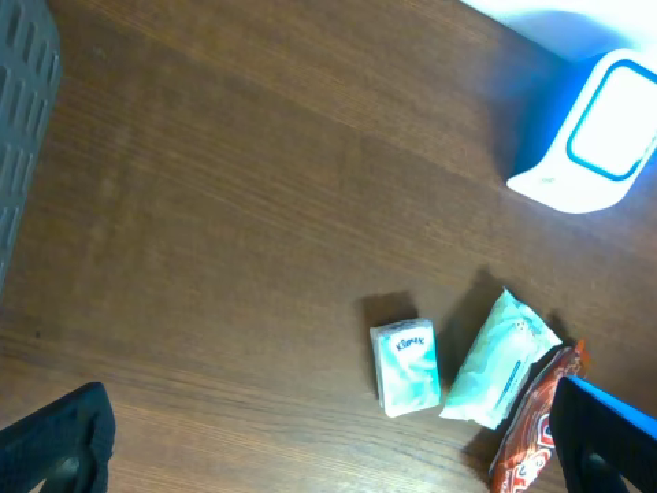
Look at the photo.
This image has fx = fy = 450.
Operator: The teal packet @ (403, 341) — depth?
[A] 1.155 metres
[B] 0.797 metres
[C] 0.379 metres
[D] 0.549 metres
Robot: C
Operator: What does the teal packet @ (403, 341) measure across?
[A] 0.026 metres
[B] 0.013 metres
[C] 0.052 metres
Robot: C
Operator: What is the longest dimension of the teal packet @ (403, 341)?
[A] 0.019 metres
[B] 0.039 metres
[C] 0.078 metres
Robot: C
